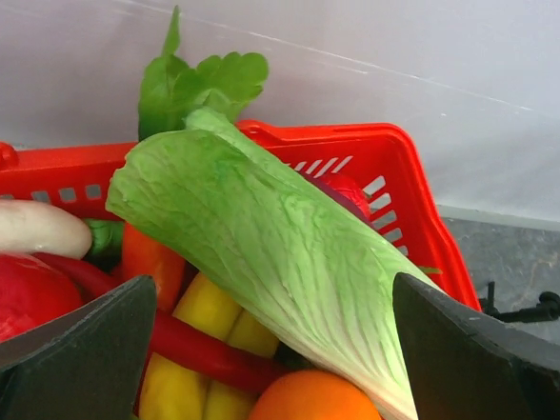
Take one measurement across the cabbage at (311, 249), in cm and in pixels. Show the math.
True span ≈ 7.2 cm
Edges: (258, 320), (343, 207)
Span in the image = sqrt((343 - 258)^2 + (320 - 207)^2) = 141 px
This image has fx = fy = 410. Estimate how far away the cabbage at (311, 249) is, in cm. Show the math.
Distance = focal length * true span / span in the image = 410 * 7.2 / 141 = 20.9 cm
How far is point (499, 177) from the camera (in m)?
0.579
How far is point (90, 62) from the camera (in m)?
0.336
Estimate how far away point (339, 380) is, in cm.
20.3
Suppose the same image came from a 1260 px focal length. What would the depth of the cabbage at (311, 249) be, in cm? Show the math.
Distance = focal length * true span / span in the image = 1260 * 7.2 / 141 = 64.3 cm
